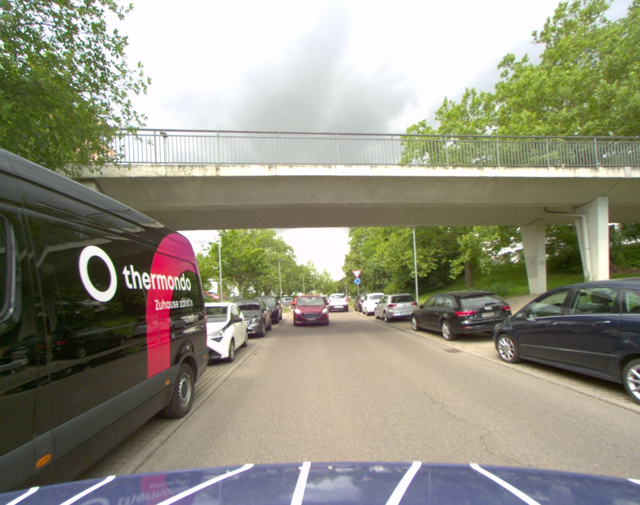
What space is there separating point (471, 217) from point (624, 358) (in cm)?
1252

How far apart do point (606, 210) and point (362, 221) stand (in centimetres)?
1185

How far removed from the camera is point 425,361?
7594 mm

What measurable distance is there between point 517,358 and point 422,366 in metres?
1.83

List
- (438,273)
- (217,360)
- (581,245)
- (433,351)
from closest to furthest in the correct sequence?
(217,360)
(433,351)
(581,245)
(438,273)

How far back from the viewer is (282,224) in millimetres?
14722

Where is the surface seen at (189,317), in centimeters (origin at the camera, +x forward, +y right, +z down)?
(456, -189, 94)

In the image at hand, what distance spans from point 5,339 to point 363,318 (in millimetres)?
20117

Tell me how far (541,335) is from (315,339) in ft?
24.9

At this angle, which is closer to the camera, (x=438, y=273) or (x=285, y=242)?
(x=438, y=273)

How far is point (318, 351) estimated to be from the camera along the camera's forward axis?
364 inches

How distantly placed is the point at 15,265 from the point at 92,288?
69 centimetres

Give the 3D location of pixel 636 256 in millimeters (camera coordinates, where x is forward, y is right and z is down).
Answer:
(28321, 26142, 447)

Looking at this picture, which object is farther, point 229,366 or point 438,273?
point 438,273

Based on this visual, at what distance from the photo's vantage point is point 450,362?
753 cm

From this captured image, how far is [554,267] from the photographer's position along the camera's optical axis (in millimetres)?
31315

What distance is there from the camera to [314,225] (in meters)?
15.1

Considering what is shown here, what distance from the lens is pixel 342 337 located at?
12261 millimetres

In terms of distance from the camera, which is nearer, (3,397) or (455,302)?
(3,397)

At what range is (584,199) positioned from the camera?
45.6 ft

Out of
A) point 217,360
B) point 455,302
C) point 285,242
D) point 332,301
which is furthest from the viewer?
point 285,242

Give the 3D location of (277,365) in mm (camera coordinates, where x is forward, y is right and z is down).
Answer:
(7764, -1070, 2796)

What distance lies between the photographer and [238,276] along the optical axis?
1480 inches
